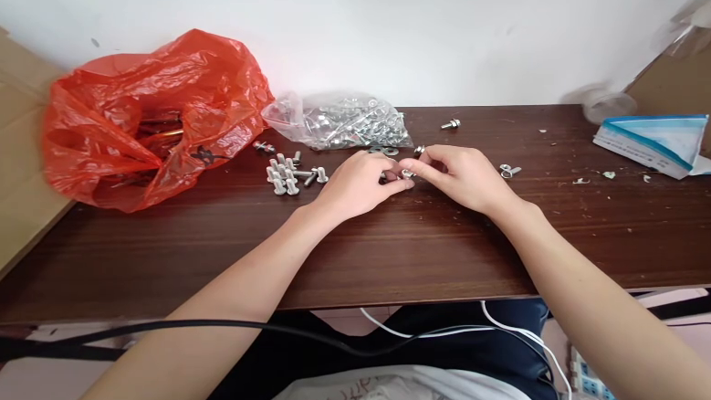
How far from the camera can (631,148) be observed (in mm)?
379

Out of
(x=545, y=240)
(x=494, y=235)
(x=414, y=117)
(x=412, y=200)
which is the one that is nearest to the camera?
(x=545, y=240)

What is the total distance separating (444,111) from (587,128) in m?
0.230

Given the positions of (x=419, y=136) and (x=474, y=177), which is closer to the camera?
(x=474, y=177)

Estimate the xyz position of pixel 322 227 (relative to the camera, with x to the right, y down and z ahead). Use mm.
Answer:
(-28, 30, 263)

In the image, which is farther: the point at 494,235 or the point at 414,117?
the point at 414,117

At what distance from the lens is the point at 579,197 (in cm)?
34.2

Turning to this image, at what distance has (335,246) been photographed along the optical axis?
0.297 meters

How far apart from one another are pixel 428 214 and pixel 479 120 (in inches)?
10.62

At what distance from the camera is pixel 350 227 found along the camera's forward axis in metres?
0.315

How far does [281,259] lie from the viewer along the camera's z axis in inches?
9.51

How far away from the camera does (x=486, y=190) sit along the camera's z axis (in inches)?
10.71

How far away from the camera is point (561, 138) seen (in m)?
0.425

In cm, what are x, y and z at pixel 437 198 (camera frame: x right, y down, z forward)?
(9.4, -0.3, 33.7)

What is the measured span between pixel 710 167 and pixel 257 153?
23.68 inches

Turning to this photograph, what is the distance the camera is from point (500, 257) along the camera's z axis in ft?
0.941

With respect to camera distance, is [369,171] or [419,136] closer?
[369,171]

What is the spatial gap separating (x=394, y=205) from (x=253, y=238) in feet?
0.505

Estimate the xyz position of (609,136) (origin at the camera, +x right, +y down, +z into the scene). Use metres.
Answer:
(0.361, -0.120, 0.391)

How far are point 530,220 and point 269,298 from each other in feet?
0.763

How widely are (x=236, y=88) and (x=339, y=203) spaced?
0.220 m

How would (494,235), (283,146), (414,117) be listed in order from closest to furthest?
(494,235) → (283,146) → (414,117)

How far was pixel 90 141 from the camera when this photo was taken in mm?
340
